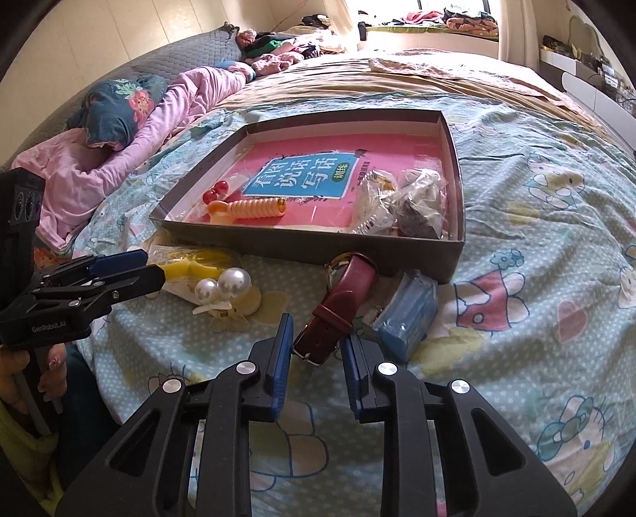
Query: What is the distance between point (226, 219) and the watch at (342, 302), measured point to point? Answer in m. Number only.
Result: 0.172
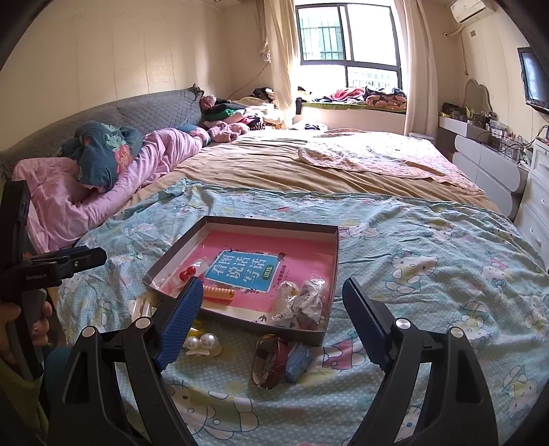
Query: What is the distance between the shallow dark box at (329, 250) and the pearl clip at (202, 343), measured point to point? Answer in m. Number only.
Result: 0.272
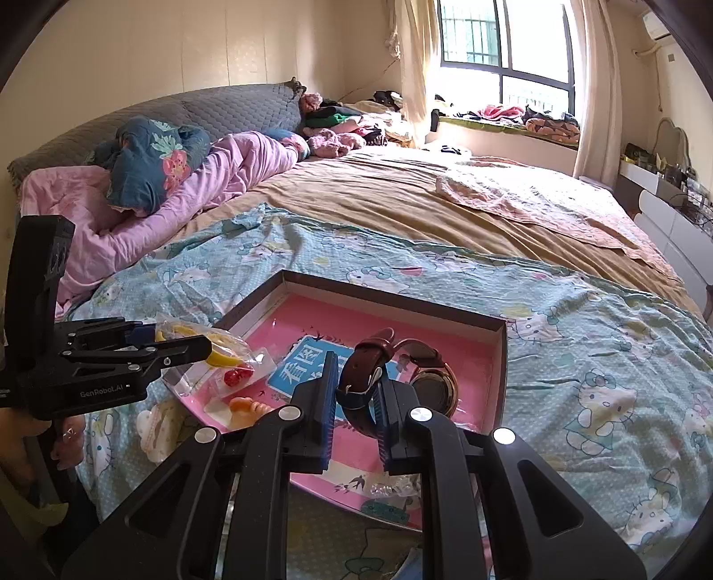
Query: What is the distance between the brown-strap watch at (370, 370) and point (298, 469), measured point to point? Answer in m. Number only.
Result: 0.049
